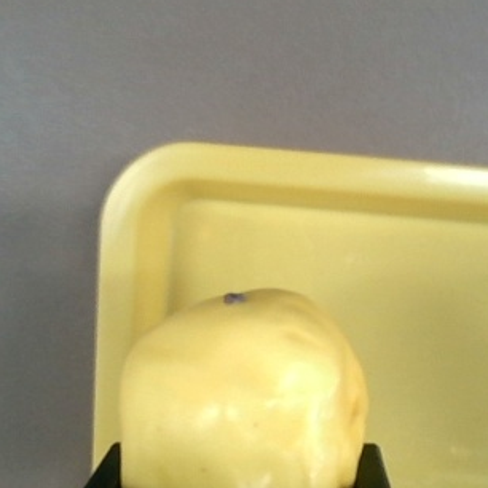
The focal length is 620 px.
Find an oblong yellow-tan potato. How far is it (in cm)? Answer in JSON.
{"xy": [240, 428], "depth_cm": 12.2}
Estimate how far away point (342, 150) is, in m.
0.277
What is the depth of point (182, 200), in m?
0.282
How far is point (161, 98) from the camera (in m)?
0.276
